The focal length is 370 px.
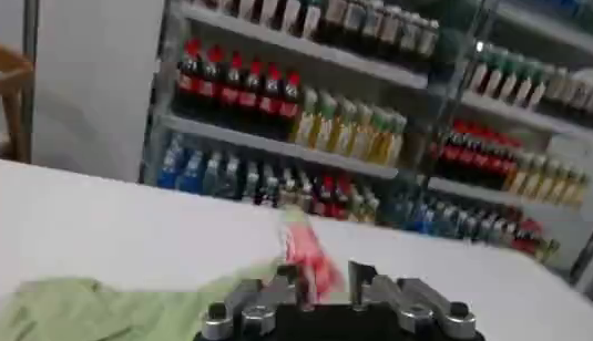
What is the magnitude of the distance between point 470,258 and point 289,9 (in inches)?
37.61

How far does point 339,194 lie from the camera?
1.436 metres

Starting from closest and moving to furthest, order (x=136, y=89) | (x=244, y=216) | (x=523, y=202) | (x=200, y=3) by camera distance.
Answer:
(x=244, y=216) < (x=200, y=3) < (x=523, y=202) < (x=136, y=89)

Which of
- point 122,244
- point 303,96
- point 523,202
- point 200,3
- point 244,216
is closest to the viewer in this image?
point 122,244

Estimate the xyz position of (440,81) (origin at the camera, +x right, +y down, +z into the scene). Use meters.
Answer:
(0.517, -0.319, 1.305)

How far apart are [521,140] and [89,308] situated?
82.81 inches

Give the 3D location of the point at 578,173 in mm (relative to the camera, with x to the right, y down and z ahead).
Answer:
(1290, 13, 1631)

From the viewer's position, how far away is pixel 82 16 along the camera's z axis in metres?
1.615

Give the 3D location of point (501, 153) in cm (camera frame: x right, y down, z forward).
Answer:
(86.9, -7.2, 152.4)

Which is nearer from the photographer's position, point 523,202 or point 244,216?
point 244,216

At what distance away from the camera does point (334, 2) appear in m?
1.242

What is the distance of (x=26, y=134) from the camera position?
5.611ft

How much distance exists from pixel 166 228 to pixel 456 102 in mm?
1142

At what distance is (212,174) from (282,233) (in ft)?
2.729

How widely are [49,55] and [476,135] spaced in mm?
1874

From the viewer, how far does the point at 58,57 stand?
1.655 m

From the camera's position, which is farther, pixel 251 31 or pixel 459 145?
pixel 459 145

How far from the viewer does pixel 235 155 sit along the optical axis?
1.452 m

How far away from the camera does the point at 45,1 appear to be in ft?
5.196

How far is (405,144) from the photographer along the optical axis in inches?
56.70

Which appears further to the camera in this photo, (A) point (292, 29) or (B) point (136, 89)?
(B) point (136, 89)

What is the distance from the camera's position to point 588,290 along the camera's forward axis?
62.26 inches

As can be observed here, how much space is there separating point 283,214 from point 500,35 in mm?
1438
